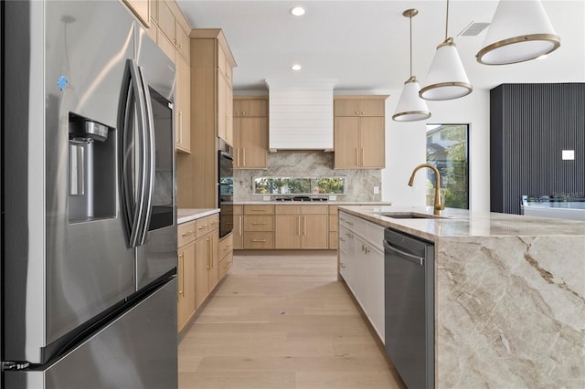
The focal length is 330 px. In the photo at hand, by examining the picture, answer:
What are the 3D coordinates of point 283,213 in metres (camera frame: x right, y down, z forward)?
(-0.14, 0.30, 5.34)

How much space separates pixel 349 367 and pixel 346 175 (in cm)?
422

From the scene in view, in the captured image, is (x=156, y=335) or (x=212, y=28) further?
(x=212, y=28)

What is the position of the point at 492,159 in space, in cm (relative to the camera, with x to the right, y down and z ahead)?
(352, -62, 584)

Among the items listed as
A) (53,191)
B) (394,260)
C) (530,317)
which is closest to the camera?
(53,191)

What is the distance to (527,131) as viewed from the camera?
552 centimetres

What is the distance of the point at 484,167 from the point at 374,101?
7.70ft

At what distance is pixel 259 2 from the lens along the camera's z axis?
307 centimetres

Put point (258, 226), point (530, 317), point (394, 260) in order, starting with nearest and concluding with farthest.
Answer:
point (530, 317)
point (394, 260)
point (258, 226)

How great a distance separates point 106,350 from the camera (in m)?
0.96

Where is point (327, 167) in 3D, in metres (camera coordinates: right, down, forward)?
(0.63, -0.48, 5.91)

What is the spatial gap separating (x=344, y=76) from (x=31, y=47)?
4840 mm

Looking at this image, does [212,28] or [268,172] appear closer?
[212,28]

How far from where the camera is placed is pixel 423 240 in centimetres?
142

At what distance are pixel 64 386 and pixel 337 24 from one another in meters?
3.61

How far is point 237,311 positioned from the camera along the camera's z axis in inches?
111

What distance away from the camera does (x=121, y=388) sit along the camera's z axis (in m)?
1.03

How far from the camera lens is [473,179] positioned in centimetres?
591

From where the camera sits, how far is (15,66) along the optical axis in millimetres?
739

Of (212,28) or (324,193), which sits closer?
(212,28)

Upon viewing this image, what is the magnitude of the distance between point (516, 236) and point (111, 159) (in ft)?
4.74

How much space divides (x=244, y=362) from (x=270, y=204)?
342cm

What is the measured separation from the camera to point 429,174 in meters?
6.10
